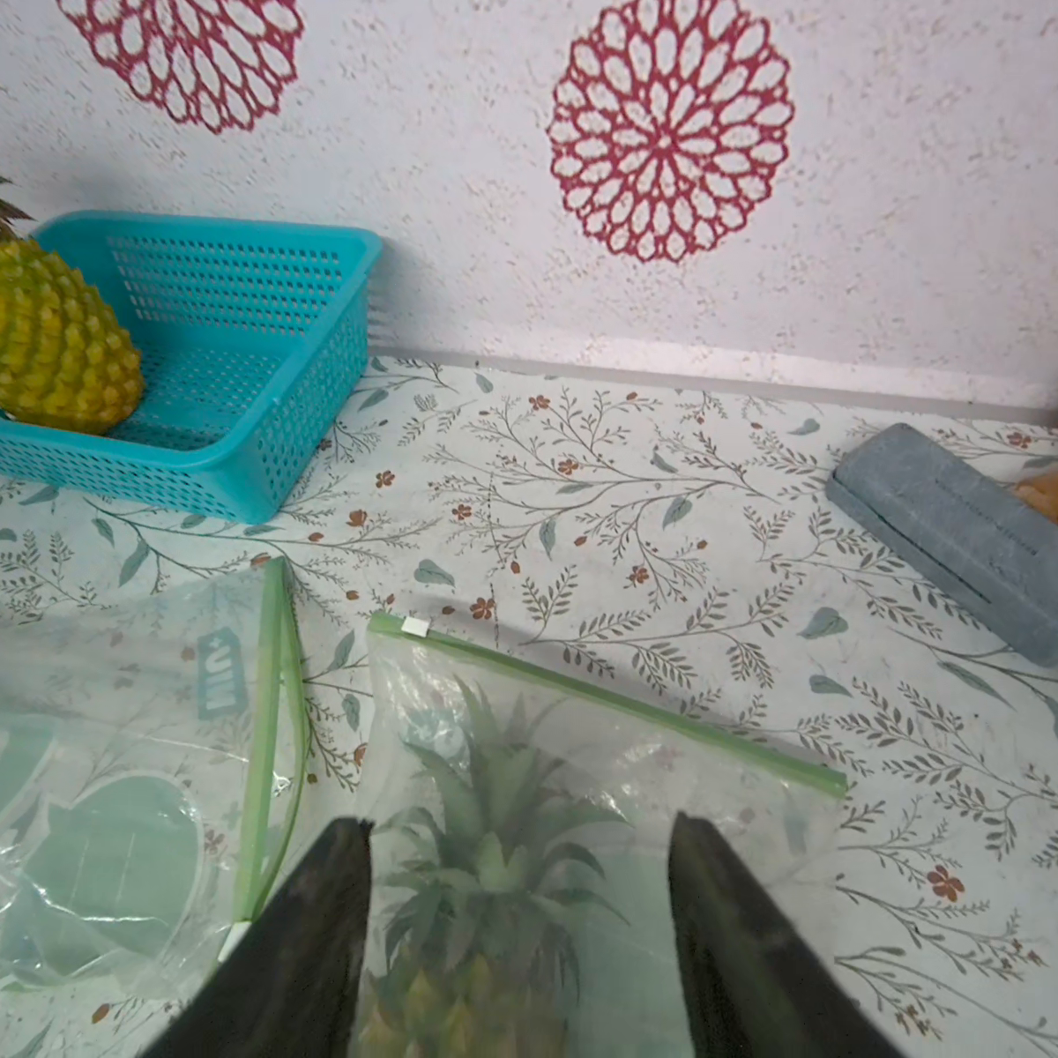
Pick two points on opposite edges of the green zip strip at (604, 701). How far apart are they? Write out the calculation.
Actual span ≈ 27.3 cm
Opposite edges: (370, 619), (847, 788)
Span in pixels = sqrt((847 - 370)^2 + (788 - 619)^2) = 506 px
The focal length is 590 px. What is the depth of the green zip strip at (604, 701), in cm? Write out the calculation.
Depth = focal length * actual span / span in pixels = 590 * 27.3 / 506 = 31.8 cm
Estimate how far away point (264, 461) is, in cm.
41.6
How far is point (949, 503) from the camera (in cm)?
38.2
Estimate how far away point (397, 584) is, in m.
0.42
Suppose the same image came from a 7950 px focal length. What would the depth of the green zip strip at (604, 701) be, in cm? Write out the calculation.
Depth = focal length * actual span / span in pixels = 7950 * 27.3 / 506 = 428.9 cm
